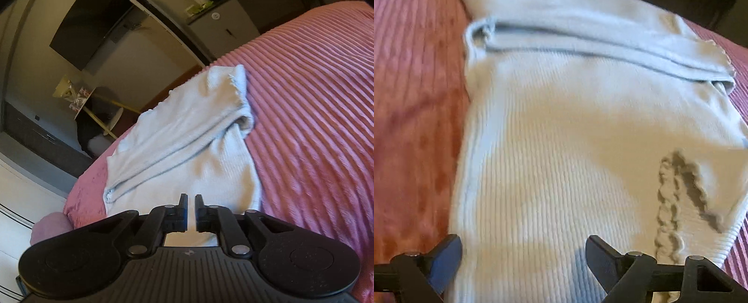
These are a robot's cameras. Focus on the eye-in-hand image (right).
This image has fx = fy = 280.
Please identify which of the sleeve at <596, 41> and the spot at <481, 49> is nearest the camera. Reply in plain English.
The spot at <481, 49> is closest.
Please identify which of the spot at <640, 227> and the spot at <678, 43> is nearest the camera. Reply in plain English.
The spot at <640, 227> is closest.
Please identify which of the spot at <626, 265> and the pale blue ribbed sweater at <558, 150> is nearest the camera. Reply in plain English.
The spot at <626, 265> is closest.
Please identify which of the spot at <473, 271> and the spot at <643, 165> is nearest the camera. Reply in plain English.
The spot at <473, 271> is closest.
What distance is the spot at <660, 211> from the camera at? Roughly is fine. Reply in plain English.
I'd estimate 195 mm.
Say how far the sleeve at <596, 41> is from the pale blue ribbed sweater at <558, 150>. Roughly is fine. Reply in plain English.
Best guess: 160 mm.
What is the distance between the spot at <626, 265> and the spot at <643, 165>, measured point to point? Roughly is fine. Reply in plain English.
Straight line: 130 mm.
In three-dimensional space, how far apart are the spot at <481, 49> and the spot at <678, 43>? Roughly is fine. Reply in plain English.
304 mm or so.
